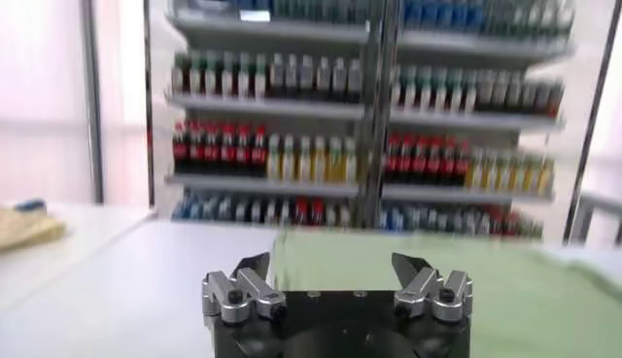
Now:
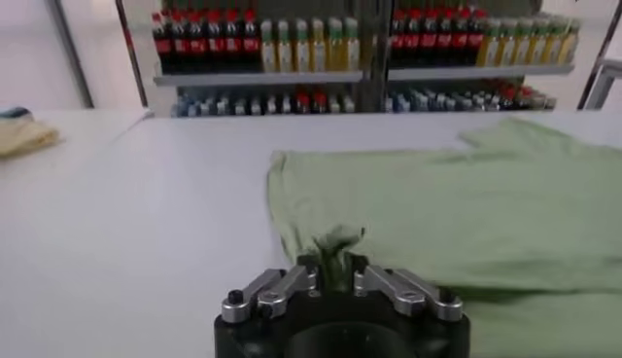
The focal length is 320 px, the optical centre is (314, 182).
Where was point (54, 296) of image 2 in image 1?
out of view
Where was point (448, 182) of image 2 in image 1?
hidden
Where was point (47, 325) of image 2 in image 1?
out of view
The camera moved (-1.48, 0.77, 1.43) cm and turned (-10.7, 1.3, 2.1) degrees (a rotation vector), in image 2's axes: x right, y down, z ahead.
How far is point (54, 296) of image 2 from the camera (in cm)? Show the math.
Match in image 1: out of view, so can't triangulate
Depth by eye: about 27.2 cm
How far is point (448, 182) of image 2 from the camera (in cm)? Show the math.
Match in image 1: hidden, so can't triangulate
Depth by eye: about 43.4 cm
